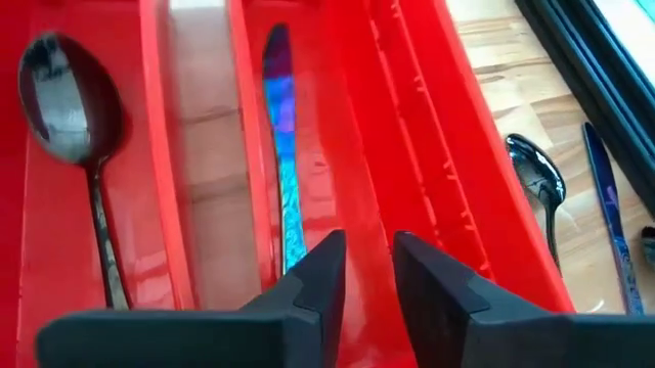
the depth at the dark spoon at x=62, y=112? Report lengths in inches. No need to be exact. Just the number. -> 6
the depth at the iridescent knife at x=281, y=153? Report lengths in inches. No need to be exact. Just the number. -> 8
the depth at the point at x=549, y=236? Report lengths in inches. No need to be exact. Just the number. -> 10
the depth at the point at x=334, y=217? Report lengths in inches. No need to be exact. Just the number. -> 8
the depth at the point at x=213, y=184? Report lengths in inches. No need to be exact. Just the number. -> 8
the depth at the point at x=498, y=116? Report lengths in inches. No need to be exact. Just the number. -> 11
